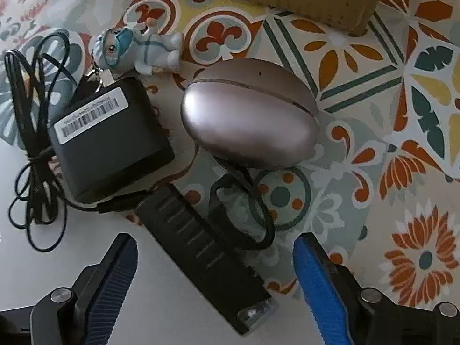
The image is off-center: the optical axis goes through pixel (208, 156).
**Question:** What is the position of the black adapter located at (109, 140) in m, measured from the camera along the axes x right, y up, z backward?
**Answer:** (-0.046, 0.010, -0.120)

